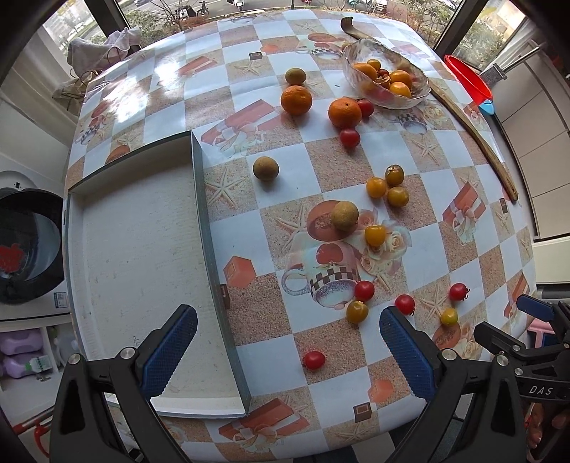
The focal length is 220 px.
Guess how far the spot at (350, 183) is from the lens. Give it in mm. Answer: 222 millimeters
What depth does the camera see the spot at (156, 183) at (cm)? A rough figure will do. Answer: 22 centimeters
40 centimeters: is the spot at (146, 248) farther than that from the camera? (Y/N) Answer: N
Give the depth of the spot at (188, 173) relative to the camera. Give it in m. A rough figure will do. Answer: 0.22 meters
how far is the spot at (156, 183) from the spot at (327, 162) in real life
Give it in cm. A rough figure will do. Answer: 20 centimeters
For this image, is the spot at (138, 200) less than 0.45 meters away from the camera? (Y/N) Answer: Y
